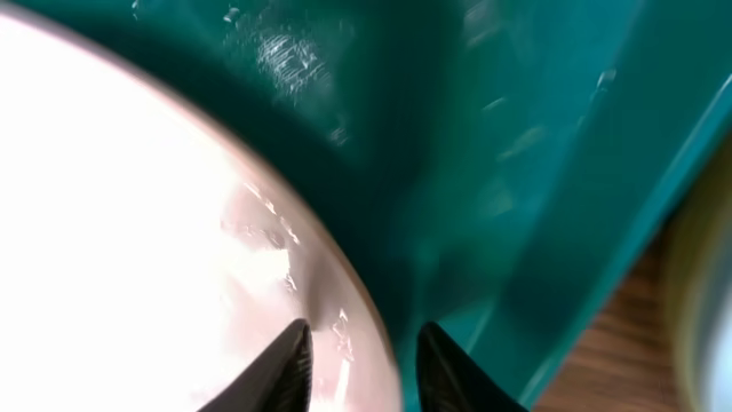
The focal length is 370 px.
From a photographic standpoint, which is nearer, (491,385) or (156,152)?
(491,385)

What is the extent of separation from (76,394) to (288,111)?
5.07 inches

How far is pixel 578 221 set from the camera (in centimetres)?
8.8

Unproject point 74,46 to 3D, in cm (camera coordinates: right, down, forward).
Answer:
(-6.4, -3.5, 8.2)

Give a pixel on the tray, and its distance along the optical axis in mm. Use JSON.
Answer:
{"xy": [492, 172], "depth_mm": 90}

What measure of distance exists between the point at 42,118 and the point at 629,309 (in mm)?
161

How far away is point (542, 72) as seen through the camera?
7.9 cm

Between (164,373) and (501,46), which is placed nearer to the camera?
(501,46)

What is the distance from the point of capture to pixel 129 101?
0.286 feet

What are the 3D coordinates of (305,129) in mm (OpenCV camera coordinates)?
(-14, -18, 91)

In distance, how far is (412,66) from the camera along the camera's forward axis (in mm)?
79

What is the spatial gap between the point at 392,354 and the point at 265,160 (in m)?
0.07

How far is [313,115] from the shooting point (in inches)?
3.48

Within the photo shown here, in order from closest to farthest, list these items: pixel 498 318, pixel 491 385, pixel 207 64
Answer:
1. pixel 491 385
2. pixel 207 64
3. pixel 498 318

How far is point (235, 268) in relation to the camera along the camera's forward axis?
10.7 cm

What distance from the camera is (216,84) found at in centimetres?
8.6

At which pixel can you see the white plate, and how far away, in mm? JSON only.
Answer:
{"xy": [116, 230], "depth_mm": 103}

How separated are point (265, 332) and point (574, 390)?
101mm

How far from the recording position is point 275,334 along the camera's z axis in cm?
11.4
